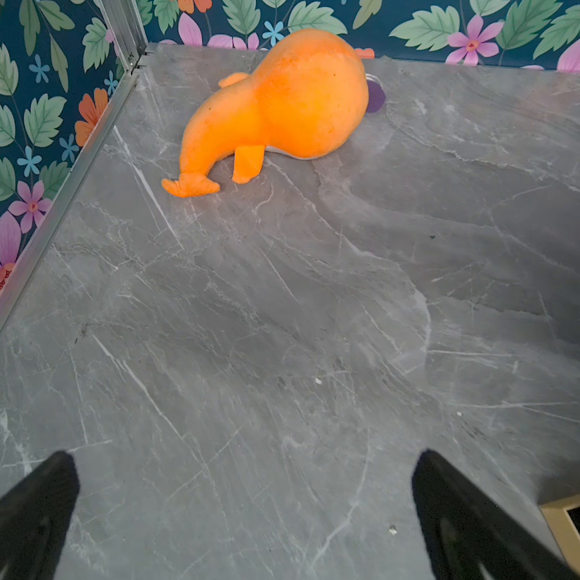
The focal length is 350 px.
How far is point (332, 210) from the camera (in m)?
0.358
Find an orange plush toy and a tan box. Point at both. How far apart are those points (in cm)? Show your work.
Orange plush toy: at (292, 108), depth: about 32.6 cm
Tan box: at (575, 516), depth: about 22.0 cm
Gap across the image: about 33.2 cm
Depth gap = 32.6 - 22.0 = 10.6 cm
Distance = sqrt(gap across the image^2 + depth gap^2) = sqrt(33.2^2 + 10.6^2) = 34.9 cm
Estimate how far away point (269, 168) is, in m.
0.390
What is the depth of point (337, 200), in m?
0.363
